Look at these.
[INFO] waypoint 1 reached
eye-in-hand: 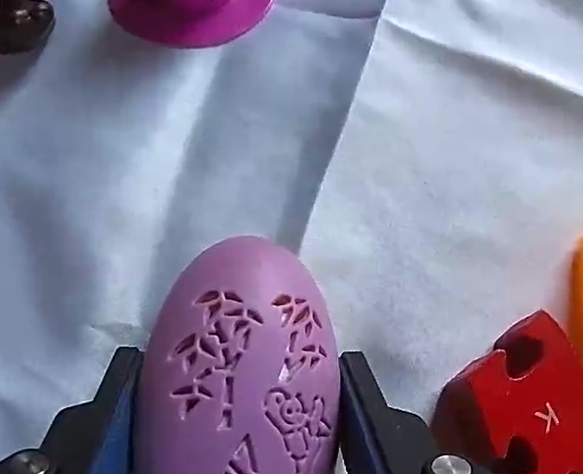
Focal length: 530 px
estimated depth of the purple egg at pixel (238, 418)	9.5 centimetres
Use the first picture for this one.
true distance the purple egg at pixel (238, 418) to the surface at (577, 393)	8.3 centimetres
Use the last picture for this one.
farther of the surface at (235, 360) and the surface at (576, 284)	the surface at (576, 284)
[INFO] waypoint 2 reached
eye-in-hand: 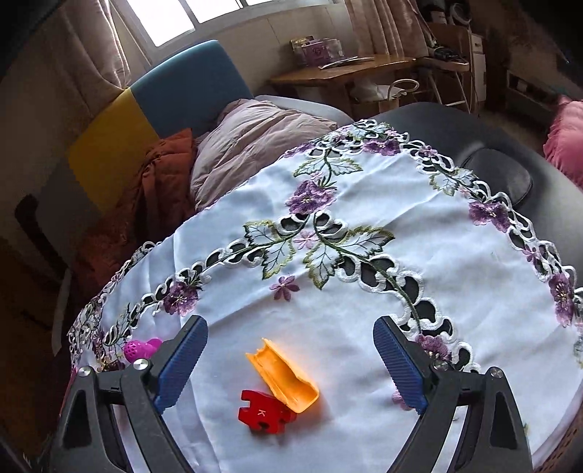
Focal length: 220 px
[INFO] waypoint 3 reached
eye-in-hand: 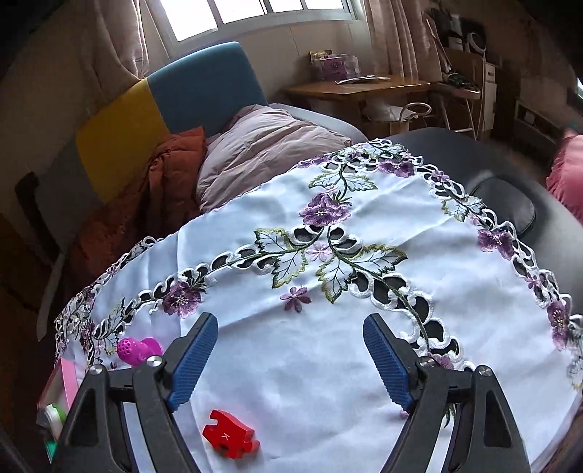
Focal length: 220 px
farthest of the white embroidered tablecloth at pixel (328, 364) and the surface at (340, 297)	the surface at (340, 297)
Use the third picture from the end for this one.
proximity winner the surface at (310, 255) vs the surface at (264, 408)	the surface at (264, 408)
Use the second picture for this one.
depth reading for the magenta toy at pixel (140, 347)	19.9 centimetres
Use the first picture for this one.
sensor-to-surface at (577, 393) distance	11.3 centimetres
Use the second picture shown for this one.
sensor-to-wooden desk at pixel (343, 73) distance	56.2 centimetres
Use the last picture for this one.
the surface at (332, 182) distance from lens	31.5 centimetres
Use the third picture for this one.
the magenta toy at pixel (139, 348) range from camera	18.6 centimetres
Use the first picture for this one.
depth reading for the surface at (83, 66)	15.0 centimetres
